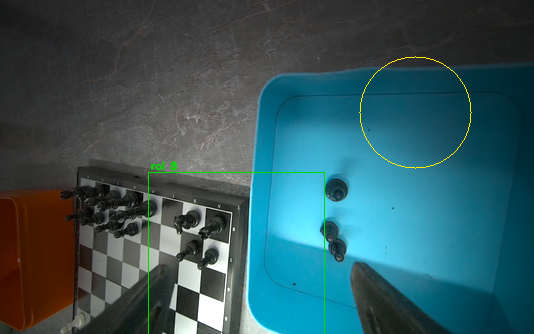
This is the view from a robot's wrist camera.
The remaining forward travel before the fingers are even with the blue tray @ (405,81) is 0.076 meters.
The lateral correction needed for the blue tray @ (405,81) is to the right.
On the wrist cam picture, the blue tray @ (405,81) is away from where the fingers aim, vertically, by 0.079 meters up.
